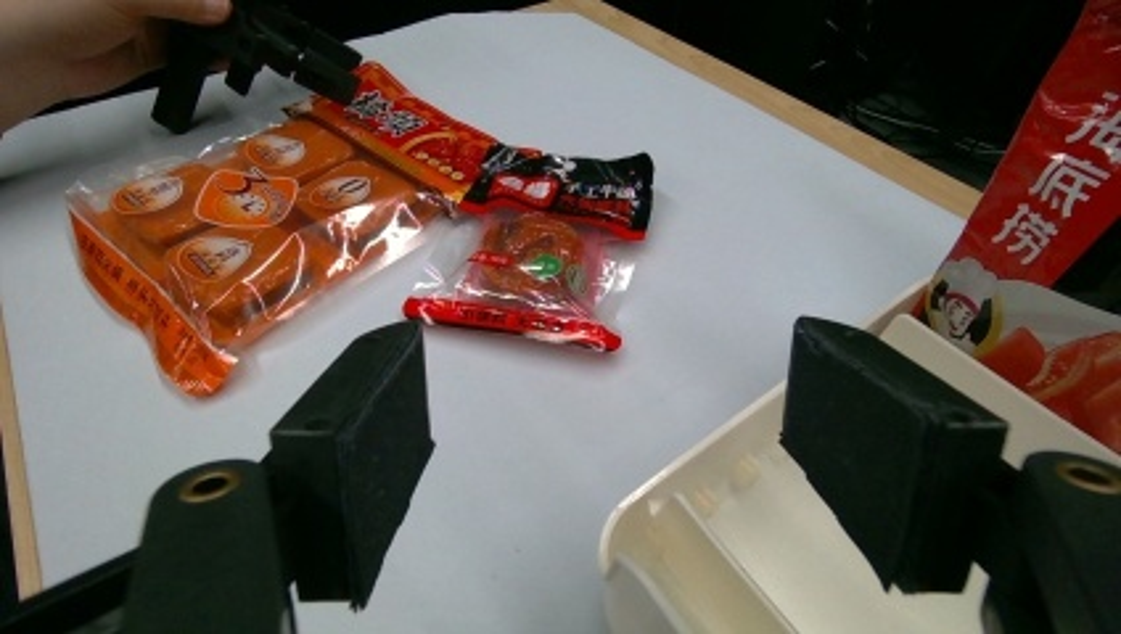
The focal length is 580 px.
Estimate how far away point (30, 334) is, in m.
0.297
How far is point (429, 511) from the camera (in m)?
0.239
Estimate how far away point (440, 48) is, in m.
0.527
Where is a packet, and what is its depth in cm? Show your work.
Pixel: (220, 233)
Opposite edges: (113, 311), (348, 140)
Size in the image = sqrt((348 - 113)^2 + (311 - 140)^2) = 291 px
Actual size ≈ 17.2 cm
Depth = focal length * actual size / size in the image = 580 * 17.2 / 291 = 34.3 cm
